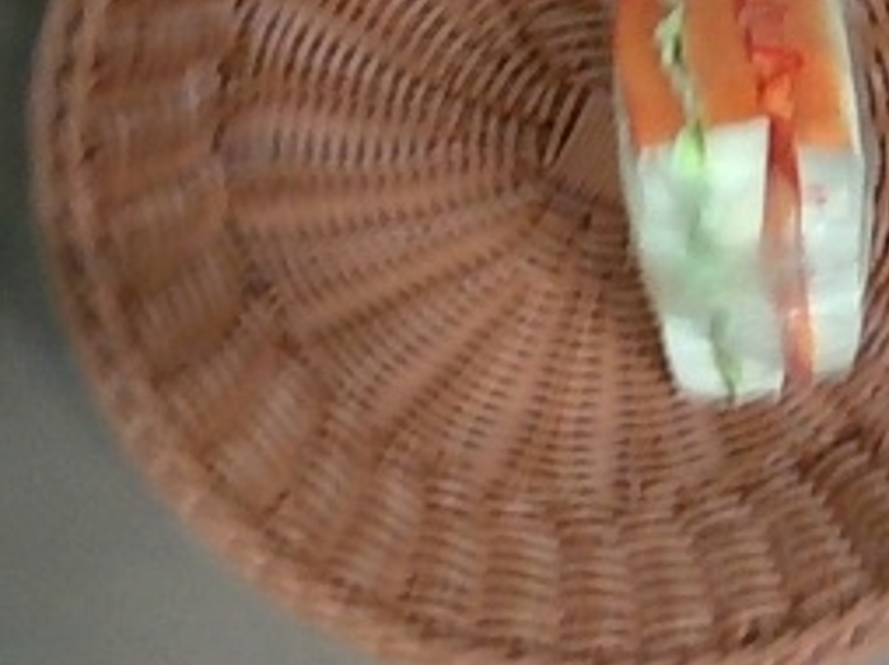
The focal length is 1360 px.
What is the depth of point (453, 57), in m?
0.370
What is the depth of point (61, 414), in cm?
41.1
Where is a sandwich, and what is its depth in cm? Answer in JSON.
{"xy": [740, 120], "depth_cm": 25.5}
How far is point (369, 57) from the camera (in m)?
0.372
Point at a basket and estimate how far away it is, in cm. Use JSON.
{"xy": [239, 253], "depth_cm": 38.8}
